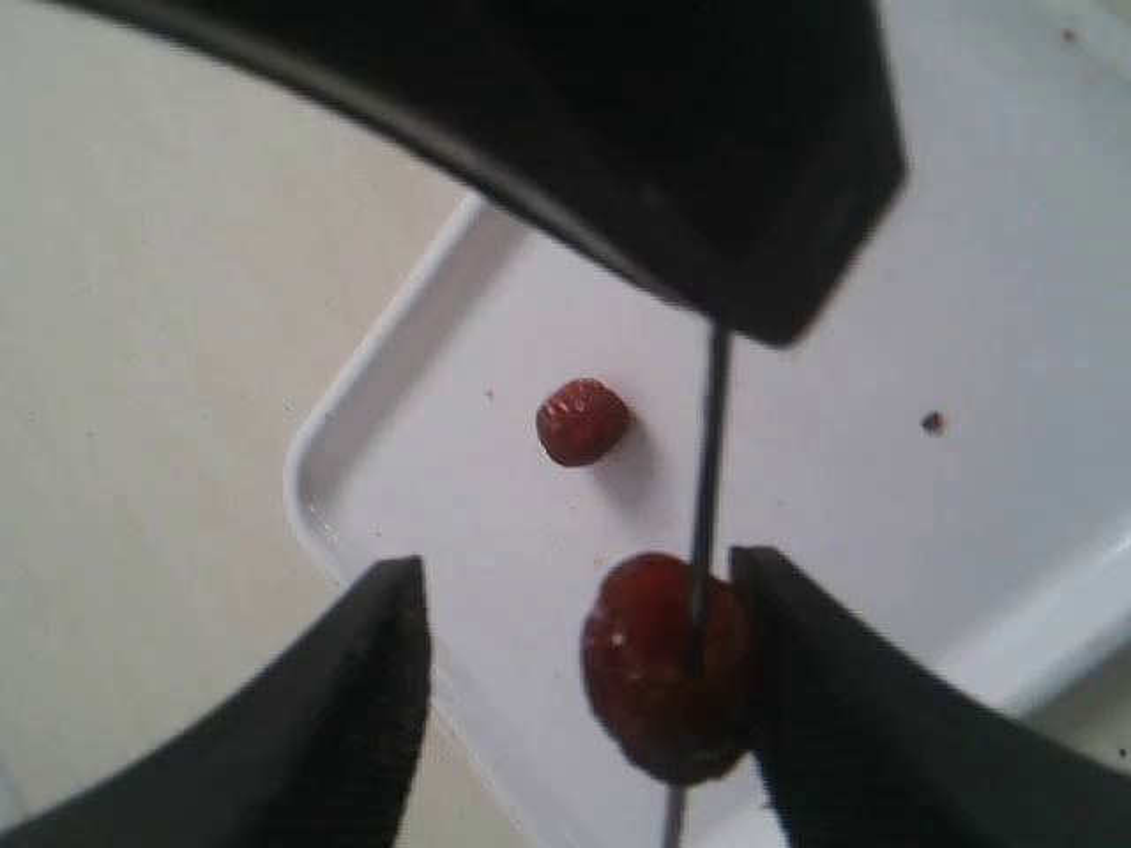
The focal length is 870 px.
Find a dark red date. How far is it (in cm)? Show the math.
Pixel: (584, 419)
Edge pixels: (548, 454), (612, 391)
Size in the image = sqrt((612 - 548)**2 + (454 - 391)**2) = 90 px
Physical size ~ 2.5 cm
Distance from the camera = focal length * physical size / size in the image = 870 * 2.5 / 90 = 24.2 cm
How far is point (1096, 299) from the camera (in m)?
0.197
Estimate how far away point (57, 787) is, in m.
0.381
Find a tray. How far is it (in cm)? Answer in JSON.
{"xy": [976, 537], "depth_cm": 21.3}
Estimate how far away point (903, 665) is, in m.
0.085
